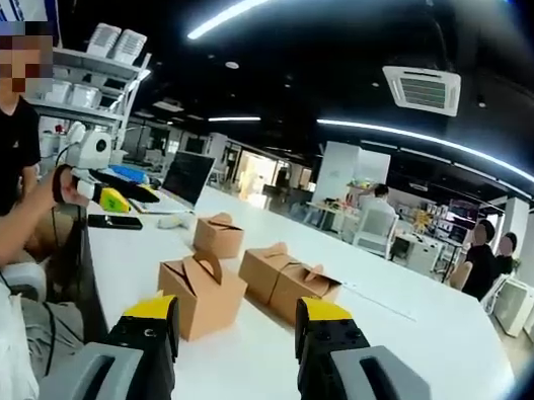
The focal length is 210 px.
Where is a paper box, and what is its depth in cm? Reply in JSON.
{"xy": [261, 264], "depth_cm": 39.9}
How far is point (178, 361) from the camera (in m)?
0.20
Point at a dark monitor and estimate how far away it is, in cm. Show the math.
Location: (187, 173)
Endpoints: (177, 196), (197, 154)
Apparent span = √((197 - 177)² + (196 - 154)²) = 47 px
Real span ≈ 22.1 cm
Distance = focal length · real span / apparent span = 210 · 22.1 / 47 = 98.7 cm
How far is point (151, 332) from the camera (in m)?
0.07
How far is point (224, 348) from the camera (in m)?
0.25
